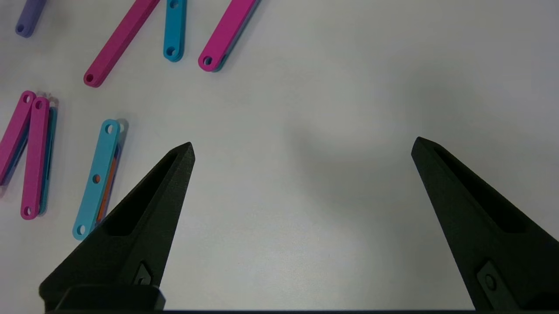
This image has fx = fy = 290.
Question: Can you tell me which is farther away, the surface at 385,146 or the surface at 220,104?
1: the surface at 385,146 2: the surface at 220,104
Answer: 2

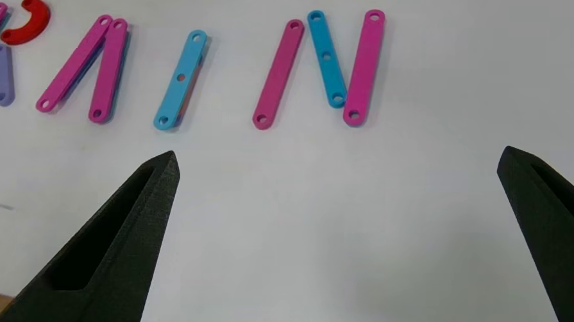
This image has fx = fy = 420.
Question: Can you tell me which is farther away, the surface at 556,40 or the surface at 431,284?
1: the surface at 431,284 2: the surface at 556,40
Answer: 2

